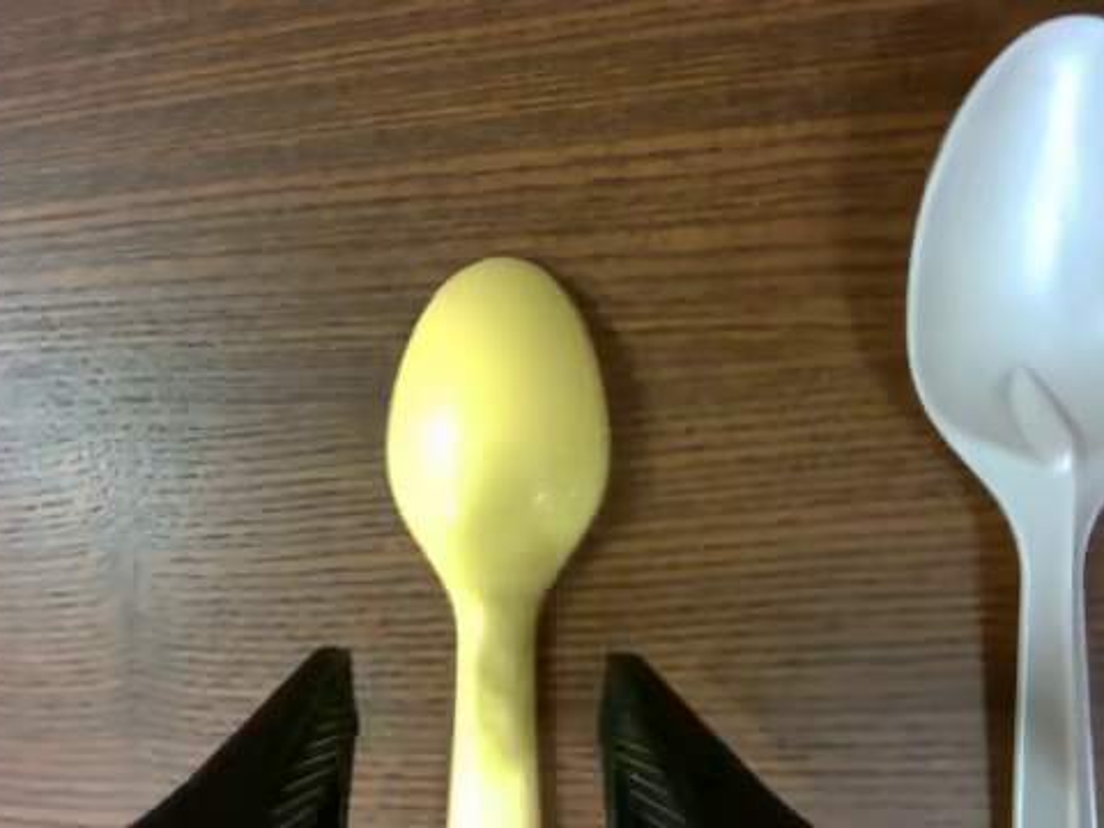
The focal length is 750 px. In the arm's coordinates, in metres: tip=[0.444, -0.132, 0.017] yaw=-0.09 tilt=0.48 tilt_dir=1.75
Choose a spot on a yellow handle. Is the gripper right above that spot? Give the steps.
Yellow handle: pixel (495, 744)
Where the gripper would land: (489, 653)
Gap right in the picture ≈ 0.000 m
Gap up in the picture ≈ -0.014 m
Picture right, in the arm's axes = (cos(yaw), sin(yaw)) = (cos(-0.09), sin(-0.09)) = (0.996, -0.090)
Picture up, in the arm's axes = (-sin(yaw), cos(yaw)) = (0.090, 0.996)
Move = gap right × picture right + gap up × picture up = 0.000 × (0.996, -0.090) + (-0.014) × (0.090, 0.996) = (-0.001, -0.014) m
New position = tip + move = (0.444, -0.132) + (-0.001, -0.014) = (0.443, -0.146) m
Distance to move = √((-0.001)² + (-0.014)²) = 0.014 m
Lined up (within 0.02 m)? 0.014 < 0.02, so yes
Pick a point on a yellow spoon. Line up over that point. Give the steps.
Yellow spoon: pixel (495, 428)
Where the gripper would land: (489, 653)
Gap right in the picture ≈ 0.001 m
Gap up in the picture ≈ 0.032 m
Picture right, in the arm's axes = (cos(yaw), sin(yaw)) = (cos(-0.09), sin(-0.09)) = (0.996, -0.090)
Picture up, in the arm's axes = (-sin(yaw), cos(yaw)) = (0.090, 0.996)
Move = gap right × picture right + gap up × picture up = 0.001 × (0.996, -0.090) + 0.032 × (0.090, 0.996) = (0.004, 0.032) m
New position = tip + move = (0.444, -0.132) + (0.004, 0.032) = (0.448, -0.100) m
Distance to move = √(0.004² + 0.032²) = 0.032 m
Lined up before the move (within 0.02 m)? 0.032 ≥ 0.02, so no
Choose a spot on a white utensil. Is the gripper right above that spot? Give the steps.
White utensil: pixel (1063, 286)
Where the gripper would land: (489, 653)
Gap right in the picture ≈ 0.076 m
Gap up in the picture ≈ 0.051 m
Picture right, in the arm's axes = (cos(yaw), sin(yaw)) = (cos(-0.09), sin(-0.09)) = (0.996, -0.090)
Picture up, in the arm's axes = (-sin(yaw), cos(yaw)) = (0.090, 0.996)
Move = gap right × picture right + gap up × picture up = 0.076 × (0.996, -0.090) + 0.051 × (0.090, 0.996) = (0.080, 0.044) m
New position = tip + move = (0.444, -0.132) + (0.080, 0.044) = (0.524, -0.088) m
Distance to move = √(0.080² + 0.044²) = 0.091 m
Lined up (within 0.02 m)? 0.091 ≥ 0.02, so no
